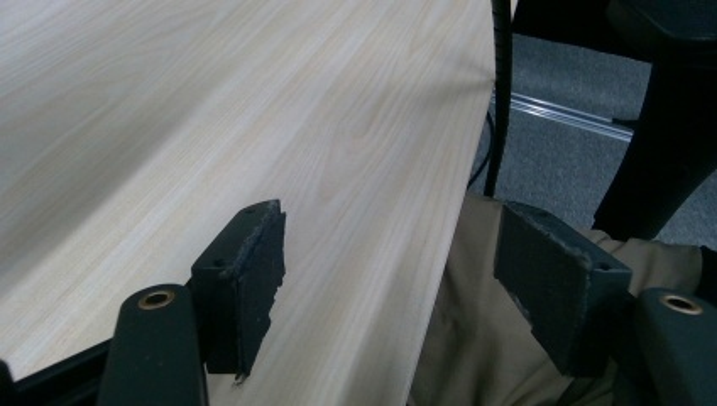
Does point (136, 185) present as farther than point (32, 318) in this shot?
Yes

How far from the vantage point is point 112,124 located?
22.2cm

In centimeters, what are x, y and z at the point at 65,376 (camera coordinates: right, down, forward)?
(-4.9, 2.9, 6.0)

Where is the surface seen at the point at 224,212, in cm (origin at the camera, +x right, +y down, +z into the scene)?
(-6.9, 0.5, 18.9)

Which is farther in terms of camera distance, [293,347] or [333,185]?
[333,185]

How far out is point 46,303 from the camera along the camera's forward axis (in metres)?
0.16

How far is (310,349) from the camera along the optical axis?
0.15m

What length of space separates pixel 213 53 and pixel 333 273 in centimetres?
19.9

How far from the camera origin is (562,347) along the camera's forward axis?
0.246 feet

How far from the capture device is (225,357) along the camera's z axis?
7.2 cm

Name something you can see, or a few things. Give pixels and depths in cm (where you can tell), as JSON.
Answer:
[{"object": "cable", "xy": [503, 93]}, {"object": "wooden table", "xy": [256, 110], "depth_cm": 23.5}]

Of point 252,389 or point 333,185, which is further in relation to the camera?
point 333,185

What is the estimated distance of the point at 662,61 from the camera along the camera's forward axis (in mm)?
231

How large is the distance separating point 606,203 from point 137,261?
39.6 cm

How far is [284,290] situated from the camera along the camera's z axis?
166 mm

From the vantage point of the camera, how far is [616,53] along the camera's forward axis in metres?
1.17

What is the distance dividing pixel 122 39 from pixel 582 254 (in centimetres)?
33.1

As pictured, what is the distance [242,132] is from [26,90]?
14.9cm
